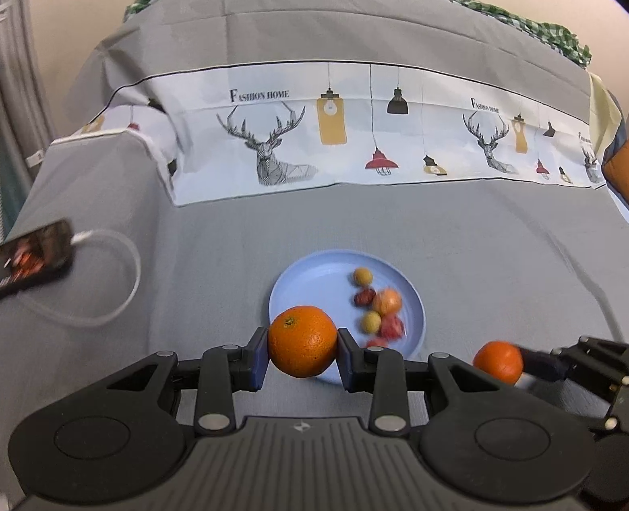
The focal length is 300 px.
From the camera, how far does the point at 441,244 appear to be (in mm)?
488

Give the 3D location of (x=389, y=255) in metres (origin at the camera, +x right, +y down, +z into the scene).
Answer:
(0.118, 0.000, 0.463)

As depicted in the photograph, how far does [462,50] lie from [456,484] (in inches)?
33.99

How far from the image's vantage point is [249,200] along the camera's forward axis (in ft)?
1.770

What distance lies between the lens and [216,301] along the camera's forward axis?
1.259 feet

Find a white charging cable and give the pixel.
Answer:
(138,269)

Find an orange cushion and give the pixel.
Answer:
(621,167)

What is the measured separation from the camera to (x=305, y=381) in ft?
1.040

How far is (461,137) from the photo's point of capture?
68.5 cm

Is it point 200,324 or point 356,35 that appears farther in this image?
point 356,35

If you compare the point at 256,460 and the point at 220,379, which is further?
the point at 220,379

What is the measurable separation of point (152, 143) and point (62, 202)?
0.701 feet

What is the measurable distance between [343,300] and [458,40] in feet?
2.354

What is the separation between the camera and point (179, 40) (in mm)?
450

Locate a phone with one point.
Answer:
(31, 255)

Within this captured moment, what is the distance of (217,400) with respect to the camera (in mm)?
67

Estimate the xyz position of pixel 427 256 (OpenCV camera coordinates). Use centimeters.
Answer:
(18.5, 0.1, 46.7)

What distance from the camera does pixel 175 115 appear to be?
506mm

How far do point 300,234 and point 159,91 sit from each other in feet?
1.358

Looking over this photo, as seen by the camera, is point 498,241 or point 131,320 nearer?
point 131,320

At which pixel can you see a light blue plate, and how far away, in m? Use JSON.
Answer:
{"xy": [313, 276], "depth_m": 0.414}
